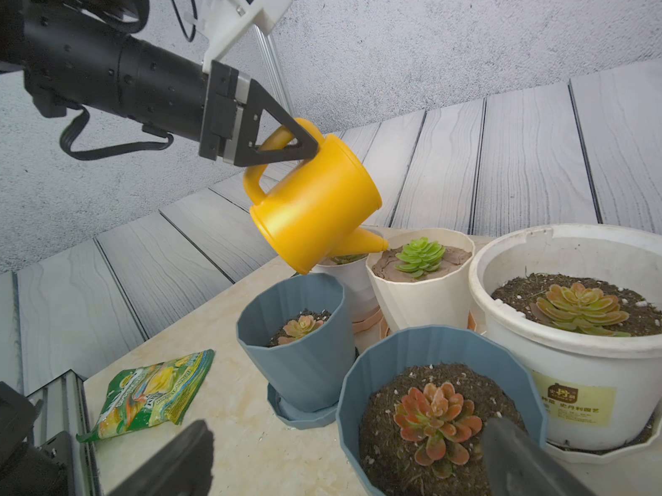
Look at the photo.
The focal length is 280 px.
The range from the camera to the cream faceted pot located at (425,301) is 30.0 centimeters.
The range from the camera to the yellow watering can located at (320,204) is 28.0 centimeters.
In the real scene, the yellow watering can located at (320,204) and the green succulent located at (419,256) are separated by 13.6 centimeters, point to point.
Looking through the camera, point (204,433) is about 8.6 centimeters away.
